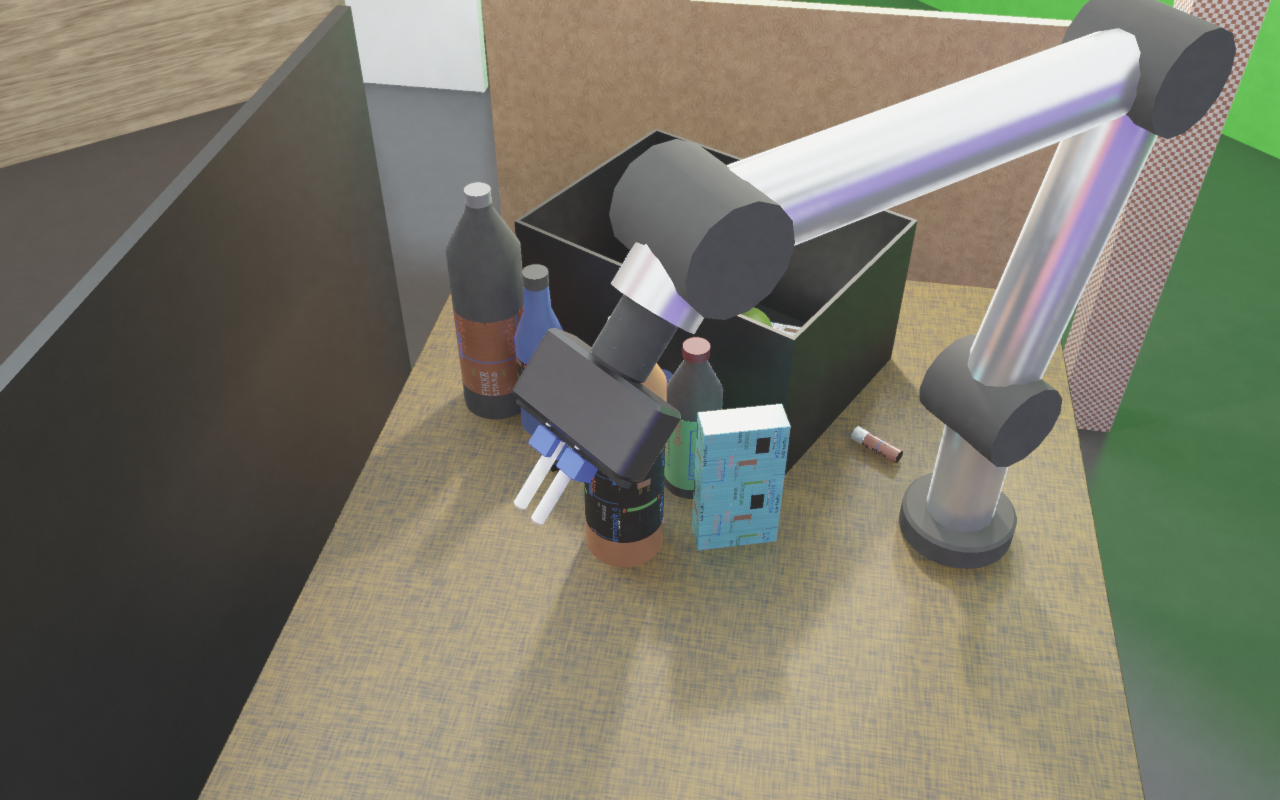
Seen from the camera, the battery located at (877,444) lies at a depth of 140 centimeters.
The box located at (739,475) lies at roughly 122 centimeters from the camera.
The bottle located at (486,304) appears at a camera distance of 134 centimeters.
The distance separating the box located at (739,475) and the bottle located at (486,304) is roughly 37 centimeters.
